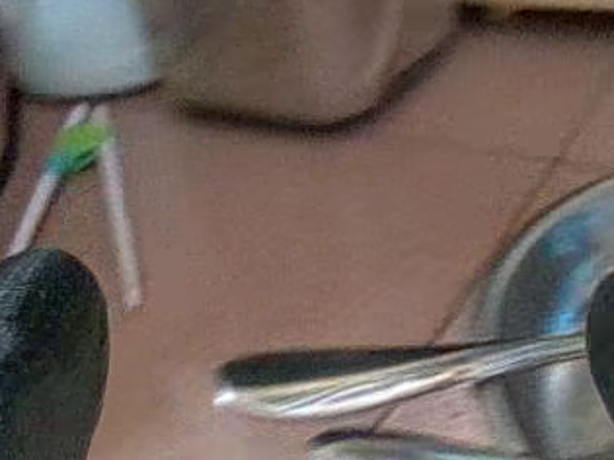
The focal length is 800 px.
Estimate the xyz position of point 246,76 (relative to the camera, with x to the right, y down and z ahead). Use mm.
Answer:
(-25, -63, 326)

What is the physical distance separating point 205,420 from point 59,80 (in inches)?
9.31

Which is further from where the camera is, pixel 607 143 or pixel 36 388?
pixel 607 143

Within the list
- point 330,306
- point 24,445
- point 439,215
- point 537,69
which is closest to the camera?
point 24,445

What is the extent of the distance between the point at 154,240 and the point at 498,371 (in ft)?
0.53

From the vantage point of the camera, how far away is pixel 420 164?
0.30 metres

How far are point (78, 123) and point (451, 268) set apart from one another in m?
0.20

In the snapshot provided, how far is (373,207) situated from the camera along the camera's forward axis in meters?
0.28

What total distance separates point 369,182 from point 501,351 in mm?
141

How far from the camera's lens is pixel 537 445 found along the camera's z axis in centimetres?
15.9

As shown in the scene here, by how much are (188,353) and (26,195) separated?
0.441ft

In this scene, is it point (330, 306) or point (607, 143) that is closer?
point (330, 306)

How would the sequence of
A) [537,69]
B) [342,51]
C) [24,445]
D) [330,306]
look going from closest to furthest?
[24,445], [330,306], [342,51], [537,69]

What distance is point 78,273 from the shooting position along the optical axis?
9.5 centimetres

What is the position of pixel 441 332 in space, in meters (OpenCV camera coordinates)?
(0.039, 0.030, 0.225)

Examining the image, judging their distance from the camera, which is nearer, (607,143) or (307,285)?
(307,285)

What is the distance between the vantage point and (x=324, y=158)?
0.32 metres

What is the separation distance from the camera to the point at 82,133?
1.164 ft

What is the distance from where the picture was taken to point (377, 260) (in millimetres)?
259

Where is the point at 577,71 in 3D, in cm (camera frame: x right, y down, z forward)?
(11.7, -6.8, 34.1)

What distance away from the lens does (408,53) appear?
0.33m

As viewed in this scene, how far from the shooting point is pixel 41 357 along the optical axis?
0.258 ft

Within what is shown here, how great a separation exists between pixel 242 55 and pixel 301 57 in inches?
1.09
